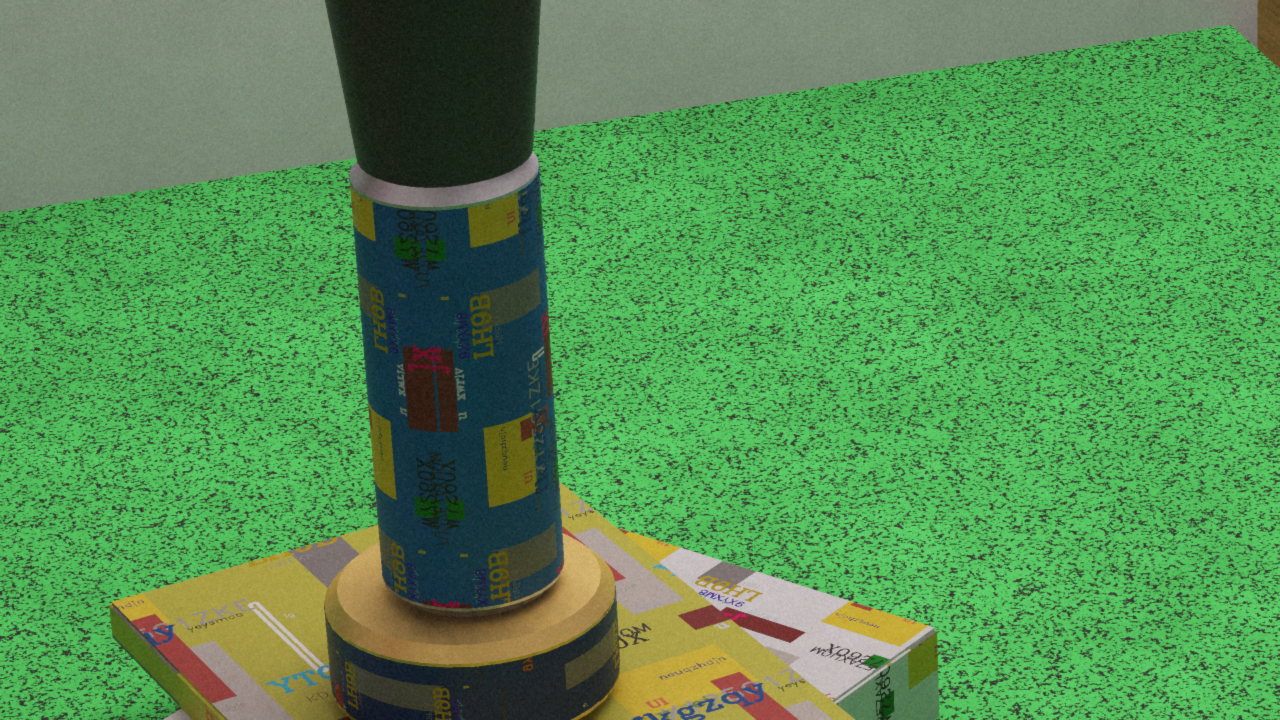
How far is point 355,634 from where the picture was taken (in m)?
1.35

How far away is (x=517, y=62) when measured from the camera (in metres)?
1.28

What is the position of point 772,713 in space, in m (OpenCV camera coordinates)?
(0.038, 0.102, 1.360)

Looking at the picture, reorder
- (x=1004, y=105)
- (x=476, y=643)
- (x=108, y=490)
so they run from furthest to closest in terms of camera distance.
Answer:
(x=1004, y=105)
(x=108, y=490)
(x=476, y=643)

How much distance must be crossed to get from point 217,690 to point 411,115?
20.6 centimetres

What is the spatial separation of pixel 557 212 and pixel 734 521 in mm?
271

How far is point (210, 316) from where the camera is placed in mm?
1732

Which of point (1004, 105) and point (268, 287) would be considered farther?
point (1004, 105)

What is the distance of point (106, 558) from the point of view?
1562mm

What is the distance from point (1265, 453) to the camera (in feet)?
5.21

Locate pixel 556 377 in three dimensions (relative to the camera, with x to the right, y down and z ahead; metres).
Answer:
(-0.030, 0.006, 1.670)

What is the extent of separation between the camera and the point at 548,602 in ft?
4.44

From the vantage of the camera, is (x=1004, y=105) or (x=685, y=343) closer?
(x=685, y=343)

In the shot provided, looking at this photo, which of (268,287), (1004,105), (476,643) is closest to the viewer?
(476,643)

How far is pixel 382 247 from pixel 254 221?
51.5 cm

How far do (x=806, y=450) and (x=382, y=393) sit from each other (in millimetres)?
313

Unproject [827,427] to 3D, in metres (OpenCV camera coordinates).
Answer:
(0.065, 0.023, 1.624)

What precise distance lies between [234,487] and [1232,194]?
420 mm

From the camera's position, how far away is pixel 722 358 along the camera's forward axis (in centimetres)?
167.8

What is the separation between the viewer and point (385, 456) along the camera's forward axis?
4.377 ft

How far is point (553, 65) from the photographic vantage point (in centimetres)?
186.8

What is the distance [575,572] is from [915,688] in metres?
0.12
